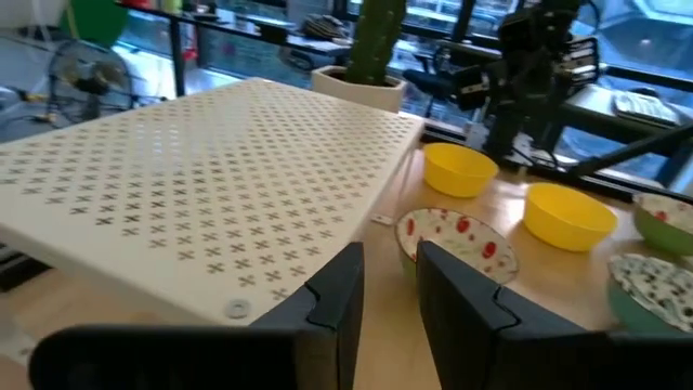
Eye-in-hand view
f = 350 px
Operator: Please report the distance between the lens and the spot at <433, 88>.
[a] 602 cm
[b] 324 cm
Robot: b
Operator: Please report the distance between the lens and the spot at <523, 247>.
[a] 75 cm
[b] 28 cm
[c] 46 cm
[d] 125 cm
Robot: c
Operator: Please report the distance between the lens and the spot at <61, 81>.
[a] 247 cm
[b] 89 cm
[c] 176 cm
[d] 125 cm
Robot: a
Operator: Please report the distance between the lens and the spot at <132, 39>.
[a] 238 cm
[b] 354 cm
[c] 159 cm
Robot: b
